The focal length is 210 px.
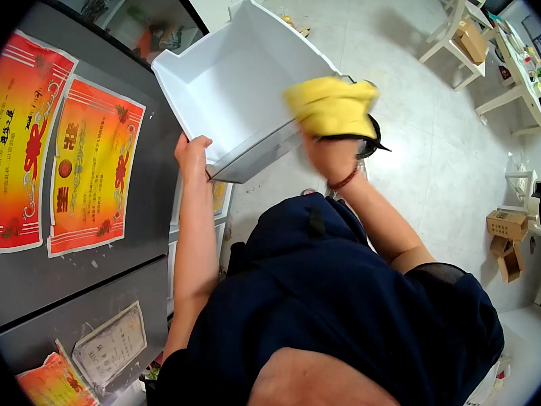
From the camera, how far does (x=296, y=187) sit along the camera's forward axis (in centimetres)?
159.4

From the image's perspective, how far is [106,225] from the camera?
0.324m

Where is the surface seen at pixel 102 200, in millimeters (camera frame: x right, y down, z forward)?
(-324, -6, 305)

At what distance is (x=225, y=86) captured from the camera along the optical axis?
52.4 centimetres

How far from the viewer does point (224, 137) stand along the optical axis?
1.810 feet

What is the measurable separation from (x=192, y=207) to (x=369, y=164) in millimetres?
1259

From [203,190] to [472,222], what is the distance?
203.4 centimetres

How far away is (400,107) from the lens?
1.263 m

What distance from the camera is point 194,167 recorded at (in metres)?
0.326

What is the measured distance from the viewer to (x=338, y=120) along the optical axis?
0.262 m

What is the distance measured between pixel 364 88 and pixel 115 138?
0.463 metres

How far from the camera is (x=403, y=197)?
1.280 meters

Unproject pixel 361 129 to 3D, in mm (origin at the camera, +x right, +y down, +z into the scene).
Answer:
(142, -115, 290)

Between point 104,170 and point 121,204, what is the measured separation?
90 millimetres

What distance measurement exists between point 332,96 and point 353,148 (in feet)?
0.289

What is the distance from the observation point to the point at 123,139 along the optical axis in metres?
0.324

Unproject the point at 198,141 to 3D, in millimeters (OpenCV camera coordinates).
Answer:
(-127, -109, 343)

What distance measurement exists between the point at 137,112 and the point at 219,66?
0.295 m
